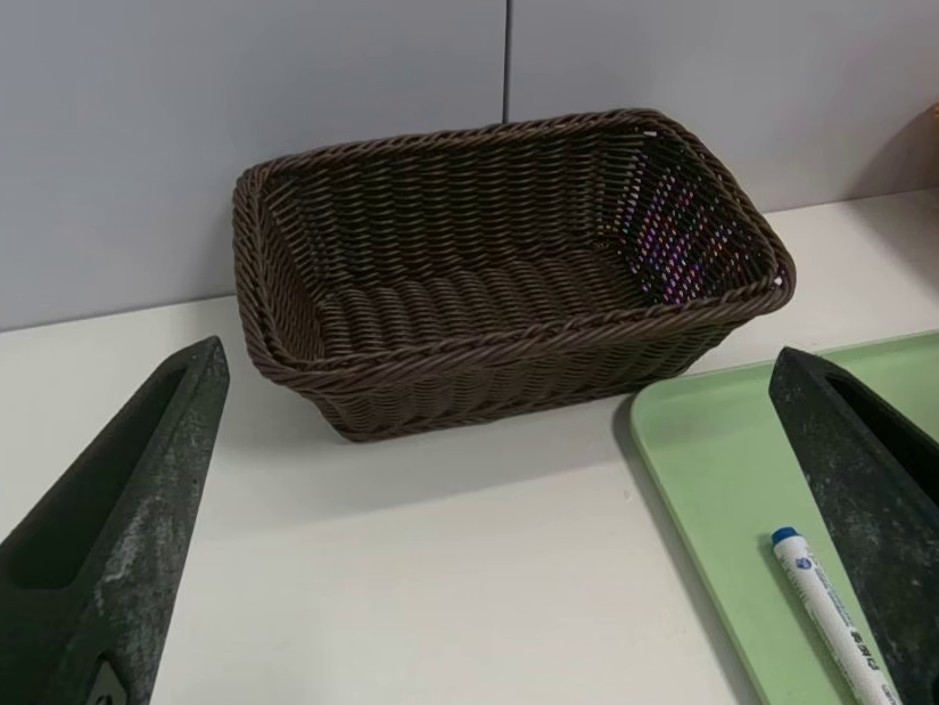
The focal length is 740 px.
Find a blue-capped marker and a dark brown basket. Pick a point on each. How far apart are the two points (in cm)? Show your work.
Blue-capped marker: pixel (848, 647), depth ≈ 33.7 cm
Dark brown basket: pixel (494, 271), depth ≈ 53.8 cm
Difference across the image ≈ 25.4 cm
Depth difference = 53.8 − 33.7 = 20.1 cm
Distance = √(difference across the image² + depth difference²) = √(25.4² + 20.1²) = 32.4 cm
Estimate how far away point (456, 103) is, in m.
0.475
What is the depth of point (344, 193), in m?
0.487
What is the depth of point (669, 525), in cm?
40.3
